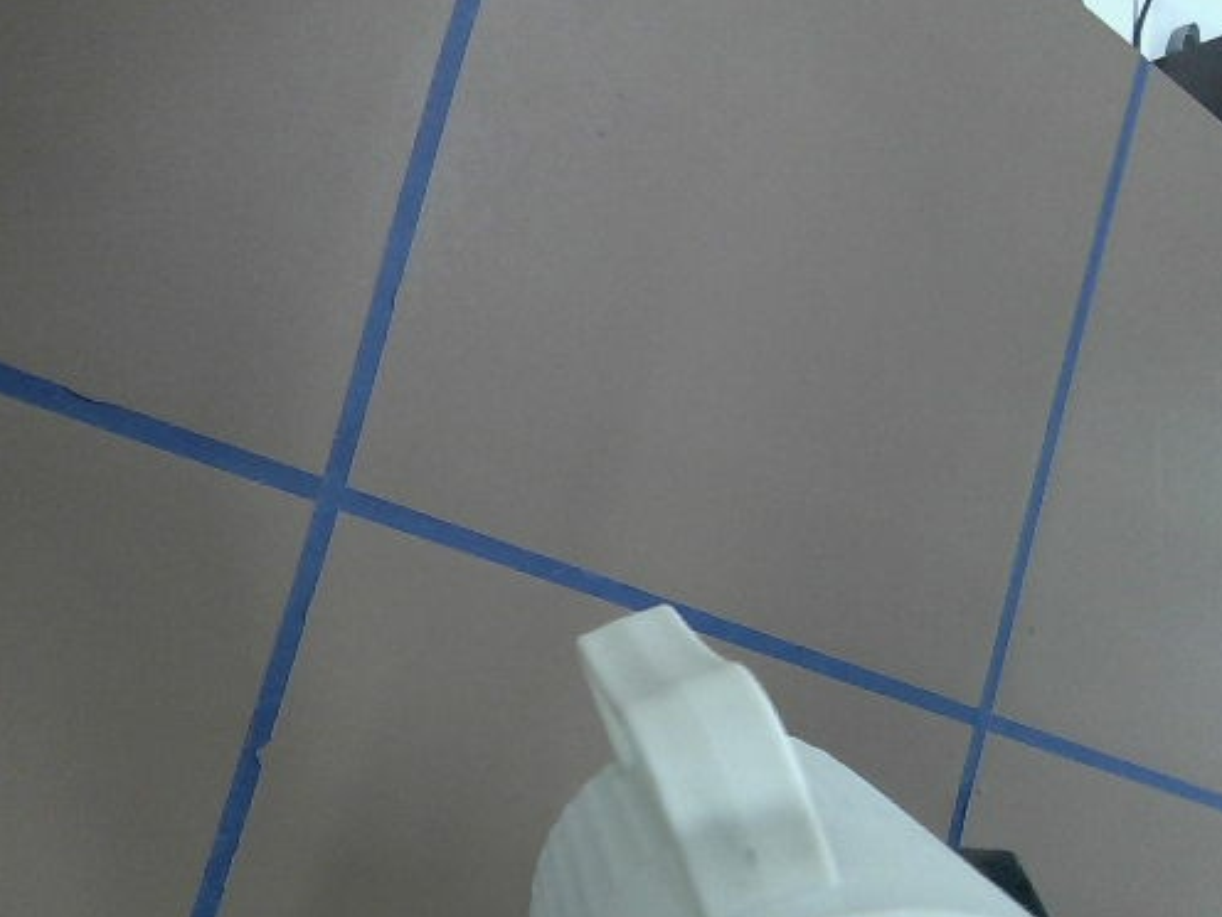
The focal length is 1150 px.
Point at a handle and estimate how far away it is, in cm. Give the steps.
Location: (695, 733)
Edge pixels: (641, 786), (783, 729)
Apparent size = sqrt((783 - 641)**2 + (786 - 729)**2) = 153 px
Real size ~ 2.5 cm
Depth = focal length * real size / apparent size = 1150 * 2.5 / 153 = 18.8 cm
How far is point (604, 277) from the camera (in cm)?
49.9
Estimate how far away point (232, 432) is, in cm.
42.6
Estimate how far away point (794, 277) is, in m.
0.55
